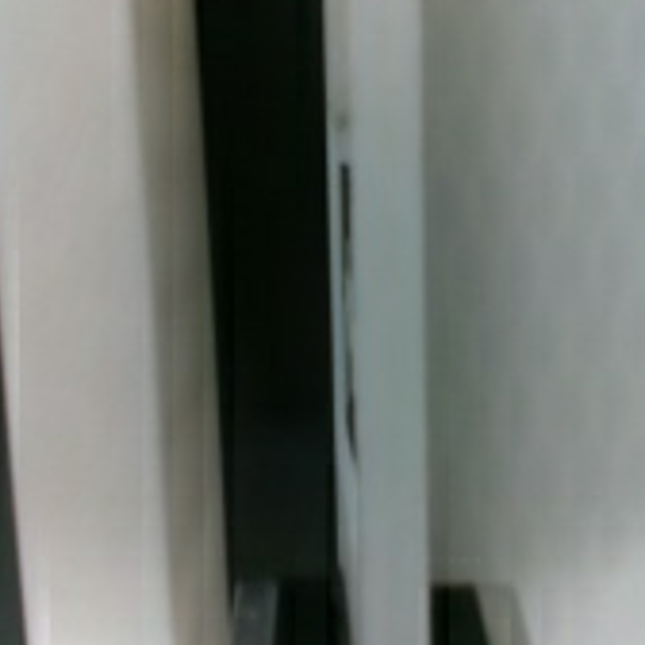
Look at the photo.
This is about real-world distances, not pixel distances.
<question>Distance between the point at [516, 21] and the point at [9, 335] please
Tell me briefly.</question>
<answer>Approximately 70 mm.</answer>
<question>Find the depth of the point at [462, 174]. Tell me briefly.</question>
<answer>I'd estimate 78 mm.</answer>
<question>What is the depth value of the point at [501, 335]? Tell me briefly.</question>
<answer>80 mm or so.</answer>
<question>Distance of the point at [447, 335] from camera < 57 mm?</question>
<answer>No</answer>
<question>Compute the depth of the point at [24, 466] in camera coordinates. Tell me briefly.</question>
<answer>Its depth is about 82 mm.</answer>
